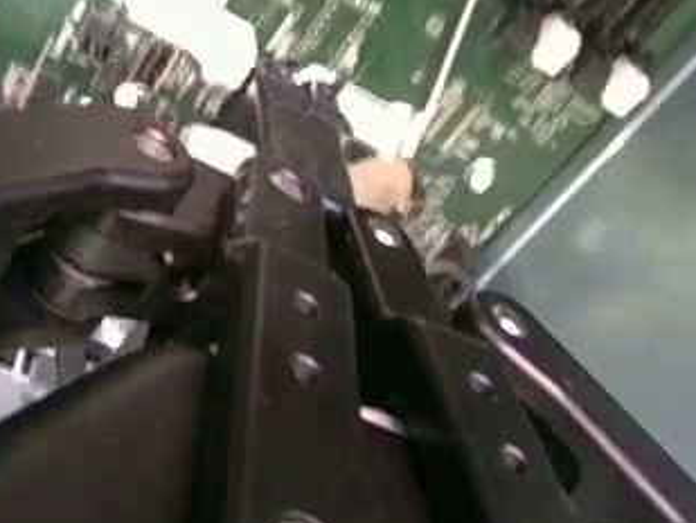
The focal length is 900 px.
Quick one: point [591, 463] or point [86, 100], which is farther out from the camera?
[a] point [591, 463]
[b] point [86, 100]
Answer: b
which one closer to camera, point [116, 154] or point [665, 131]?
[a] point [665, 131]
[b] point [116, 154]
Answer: b
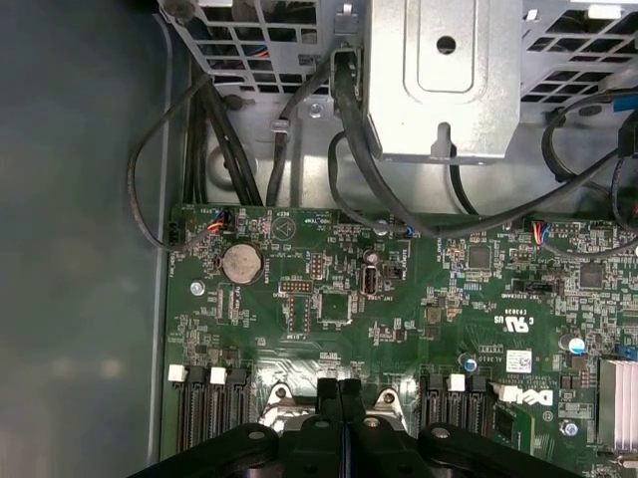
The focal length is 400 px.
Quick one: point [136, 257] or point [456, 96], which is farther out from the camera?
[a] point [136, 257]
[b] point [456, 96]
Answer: a
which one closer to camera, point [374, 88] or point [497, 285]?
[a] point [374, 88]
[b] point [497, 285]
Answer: a
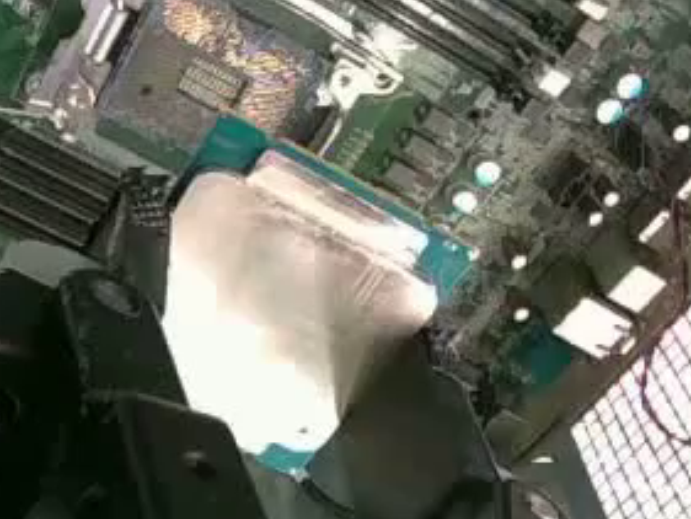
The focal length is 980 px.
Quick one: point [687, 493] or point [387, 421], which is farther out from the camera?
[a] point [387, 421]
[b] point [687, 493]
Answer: b
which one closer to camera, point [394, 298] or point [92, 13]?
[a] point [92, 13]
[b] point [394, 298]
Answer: b
